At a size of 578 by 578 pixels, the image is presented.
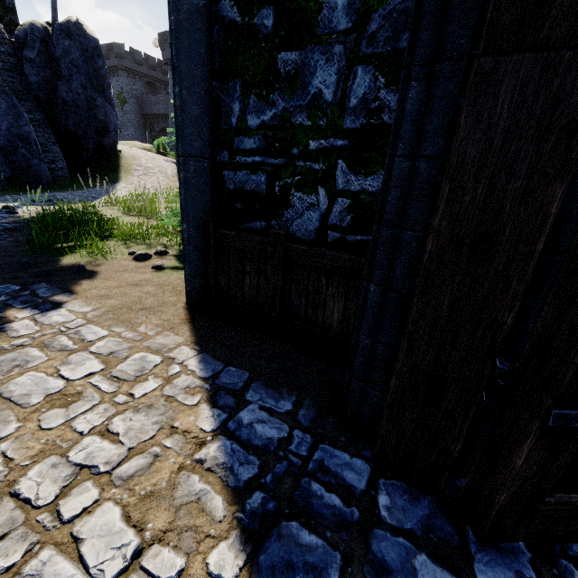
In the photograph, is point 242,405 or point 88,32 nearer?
point 242,405

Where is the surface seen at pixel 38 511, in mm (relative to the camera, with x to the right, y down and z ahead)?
(-1291, 1146, 1488)

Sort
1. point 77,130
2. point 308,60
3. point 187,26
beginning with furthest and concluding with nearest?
point 77,130 > point 187,26 > point 308,60

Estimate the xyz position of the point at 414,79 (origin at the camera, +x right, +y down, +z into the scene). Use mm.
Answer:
(596, -1000, 1377)

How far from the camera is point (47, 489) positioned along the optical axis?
5.21ft

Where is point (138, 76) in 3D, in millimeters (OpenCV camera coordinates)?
(-24438, -34566, 46969)

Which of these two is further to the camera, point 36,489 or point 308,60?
point 308,60

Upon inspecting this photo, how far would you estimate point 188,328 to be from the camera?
3.26m

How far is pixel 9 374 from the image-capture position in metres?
2.38

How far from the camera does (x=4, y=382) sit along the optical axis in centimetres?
229

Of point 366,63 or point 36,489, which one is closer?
point 36,489

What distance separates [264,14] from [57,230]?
7009 millimetres

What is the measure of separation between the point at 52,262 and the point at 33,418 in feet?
12.8

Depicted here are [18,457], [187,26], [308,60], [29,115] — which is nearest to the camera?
[18,457]

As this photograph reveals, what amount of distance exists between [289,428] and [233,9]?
360 centimetres

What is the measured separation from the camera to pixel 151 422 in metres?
2.05

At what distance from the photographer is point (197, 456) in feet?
6.03

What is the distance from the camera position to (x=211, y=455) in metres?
1.85

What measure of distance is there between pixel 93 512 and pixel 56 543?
16 cm

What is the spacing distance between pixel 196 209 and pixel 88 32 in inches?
874

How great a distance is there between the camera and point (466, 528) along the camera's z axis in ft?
5.14

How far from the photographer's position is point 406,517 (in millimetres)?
1600

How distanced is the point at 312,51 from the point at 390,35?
0.62m
